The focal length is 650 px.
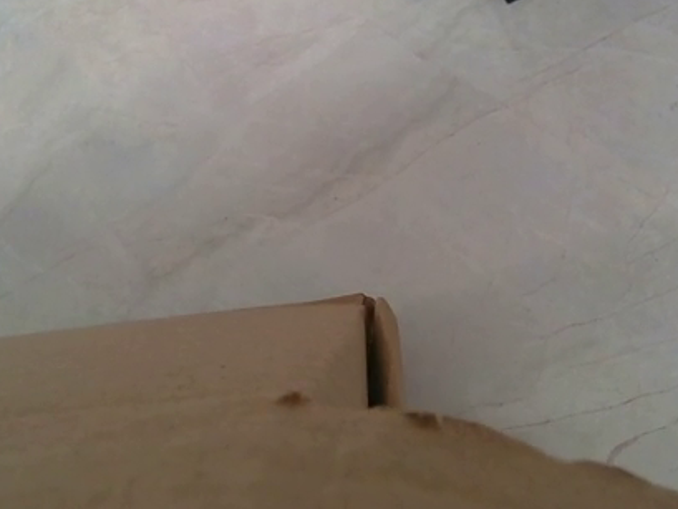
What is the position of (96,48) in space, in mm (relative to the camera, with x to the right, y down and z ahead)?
(-136, -116, 364)

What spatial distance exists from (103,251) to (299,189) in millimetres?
99

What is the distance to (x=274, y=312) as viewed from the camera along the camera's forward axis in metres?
0.24

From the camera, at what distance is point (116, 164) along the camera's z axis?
31.9 centimetres

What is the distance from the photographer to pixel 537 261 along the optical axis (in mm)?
218

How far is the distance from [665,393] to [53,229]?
0.893 ft

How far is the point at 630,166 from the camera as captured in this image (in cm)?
21.8

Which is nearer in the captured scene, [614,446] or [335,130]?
[614,446]

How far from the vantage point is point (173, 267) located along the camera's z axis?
27.9 cm

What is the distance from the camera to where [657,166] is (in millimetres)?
214

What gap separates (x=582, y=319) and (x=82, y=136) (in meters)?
0.26

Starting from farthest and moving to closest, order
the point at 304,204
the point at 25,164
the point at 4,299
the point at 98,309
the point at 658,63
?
the point at 25,164 → the point at 4,299 → the point at 98,309 → the point at 304,204 → the point at 658,63

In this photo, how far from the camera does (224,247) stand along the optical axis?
27.2 cm

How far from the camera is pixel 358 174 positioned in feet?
0.85

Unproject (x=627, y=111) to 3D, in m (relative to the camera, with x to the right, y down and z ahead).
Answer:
(0.102, -0.051, 0.227)

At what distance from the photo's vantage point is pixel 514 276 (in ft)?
0.72

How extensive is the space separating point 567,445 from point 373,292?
0.271 feet

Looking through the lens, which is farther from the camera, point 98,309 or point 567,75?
point 98,309

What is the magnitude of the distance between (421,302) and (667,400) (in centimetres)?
8.2

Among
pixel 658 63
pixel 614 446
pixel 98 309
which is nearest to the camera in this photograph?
pixel 614 446

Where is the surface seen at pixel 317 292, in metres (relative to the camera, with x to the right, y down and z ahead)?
(-0.008, 0.014, 0.246)

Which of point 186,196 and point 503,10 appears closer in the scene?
point 503,10
